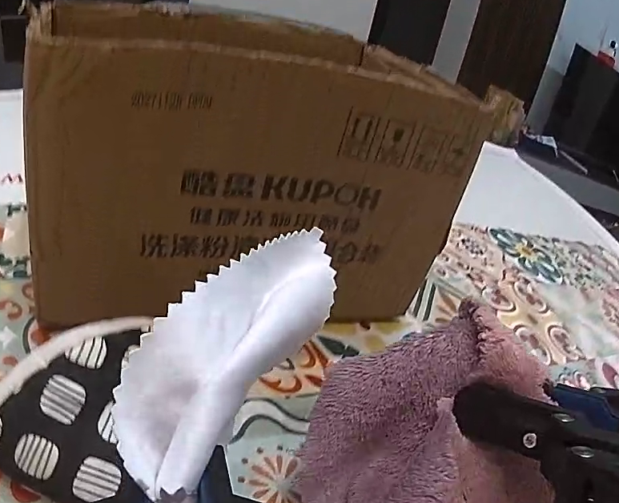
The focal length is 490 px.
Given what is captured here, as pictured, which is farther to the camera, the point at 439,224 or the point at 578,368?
the point at 578,368

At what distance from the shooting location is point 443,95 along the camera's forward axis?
0.764ft

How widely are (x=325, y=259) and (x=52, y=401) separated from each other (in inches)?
4.29

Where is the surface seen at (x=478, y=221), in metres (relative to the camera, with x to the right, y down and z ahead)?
(0.192, -0.039, 0.533)

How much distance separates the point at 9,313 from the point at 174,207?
4.62 inches

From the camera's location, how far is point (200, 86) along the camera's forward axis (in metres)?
0.187

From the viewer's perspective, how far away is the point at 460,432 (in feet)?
0.547

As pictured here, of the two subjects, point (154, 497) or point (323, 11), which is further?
point (323, 11)

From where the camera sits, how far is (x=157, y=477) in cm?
9.2

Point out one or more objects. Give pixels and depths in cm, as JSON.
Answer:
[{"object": "open cardboard box", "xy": [245, 166], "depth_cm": 21.7}, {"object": "white cloth", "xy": [227, 352], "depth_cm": 11.4}]

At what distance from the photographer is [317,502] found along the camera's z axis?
17.5 cm

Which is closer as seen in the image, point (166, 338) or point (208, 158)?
point (166, 338)

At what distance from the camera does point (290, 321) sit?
0.435 ft

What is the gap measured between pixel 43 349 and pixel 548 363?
356 millimetres

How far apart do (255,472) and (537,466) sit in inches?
4.90

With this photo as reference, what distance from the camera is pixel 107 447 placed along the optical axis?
159 mm

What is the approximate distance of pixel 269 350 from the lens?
122mm

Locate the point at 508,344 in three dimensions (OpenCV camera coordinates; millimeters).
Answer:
(77, 31, 174)
